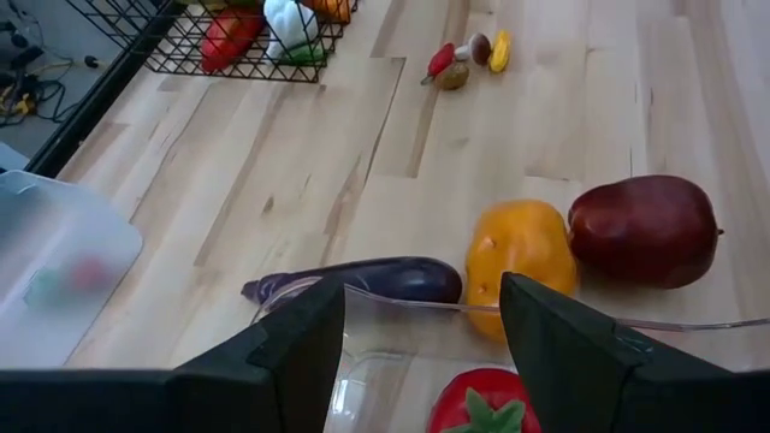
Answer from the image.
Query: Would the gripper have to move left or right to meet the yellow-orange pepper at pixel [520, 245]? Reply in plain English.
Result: Looks like right.
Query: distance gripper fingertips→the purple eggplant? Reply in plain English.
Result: 14.6 cm from the fingertips.
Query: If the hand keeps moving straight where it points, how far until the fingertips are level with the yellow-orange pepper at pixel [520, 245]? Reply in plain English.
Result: 10.8 cm.
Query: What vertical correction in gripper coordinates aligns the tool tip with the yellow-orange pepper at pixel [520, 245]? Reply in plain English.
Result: It's 3.5 cm down.
